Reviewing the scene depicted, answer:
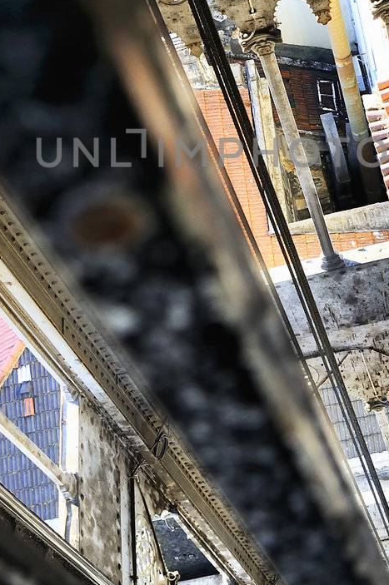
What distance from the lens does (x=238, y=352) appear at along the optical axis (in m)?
0.77

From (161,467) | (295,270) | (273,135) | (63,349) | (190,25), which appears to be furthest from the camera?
(273,135)

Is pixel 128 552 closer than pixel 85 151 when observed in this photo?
No

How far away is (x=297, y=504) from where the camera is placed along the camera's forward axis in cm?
91

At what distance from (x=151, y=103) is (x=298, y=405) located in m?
0.30

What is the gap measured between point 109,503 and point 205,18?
5.44 metres

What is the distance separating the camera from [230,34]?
1248 centimetres

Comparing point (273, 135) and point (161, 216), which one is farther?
point (273, 135)

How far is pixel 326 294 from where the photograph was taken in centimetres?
743

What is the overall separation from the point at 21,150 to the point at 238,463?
365 millimetres

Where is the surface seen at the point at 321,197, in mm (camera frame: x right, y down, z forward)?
(2085, -1548, 15488)

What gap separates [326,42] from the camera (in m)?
19.9

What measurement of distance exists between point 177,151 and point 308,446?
32 cm

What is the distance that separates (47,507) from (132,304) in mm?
29102

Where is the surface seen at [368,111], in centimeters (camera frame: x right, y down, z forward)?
(281, -292, 1508)

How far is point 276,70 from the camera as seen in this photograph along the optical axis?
6.13 metres

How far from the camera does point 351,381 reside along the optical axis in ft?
27.1

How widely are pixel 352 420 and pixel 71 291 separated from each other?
2.44 m

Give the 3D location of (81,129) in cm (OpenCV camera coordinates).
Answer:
(-8, -12, 67)

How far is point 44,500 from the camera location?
29.0 m

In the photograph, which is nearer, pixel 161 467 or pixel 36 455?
pixel 36 455

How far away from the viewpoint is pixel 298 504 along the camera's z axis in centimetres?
91

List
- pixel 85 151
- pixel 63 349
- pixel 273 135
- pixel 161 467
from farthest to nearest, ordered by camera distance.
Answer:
pixel 273 135 → pixel 161 467 → pixel 63 349 → pixel 85 151
